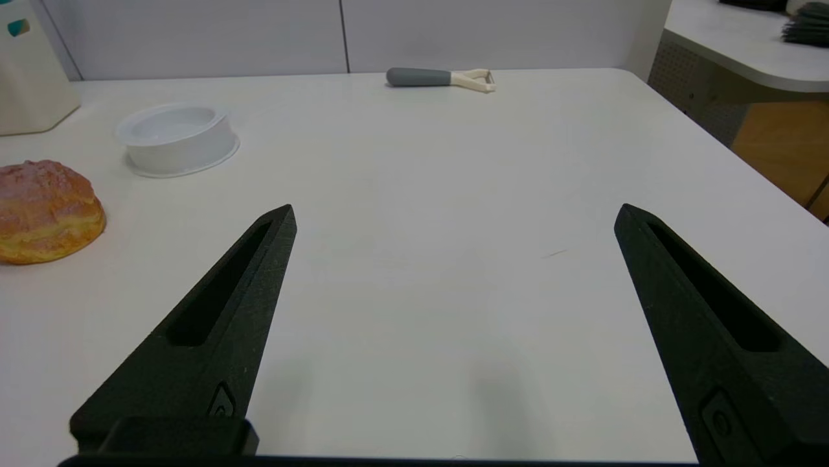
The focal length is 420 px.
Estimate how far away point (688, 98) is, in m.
1.063
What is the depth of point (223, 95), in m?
0.557
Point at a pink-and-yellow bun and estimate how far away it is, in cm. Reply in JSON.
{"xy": [45, 211], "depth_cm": 28.0}
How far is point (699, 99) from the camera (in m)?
1.032
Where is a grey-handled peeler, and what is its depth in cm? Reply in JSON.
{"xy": [437, 78], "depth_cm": 55.7}
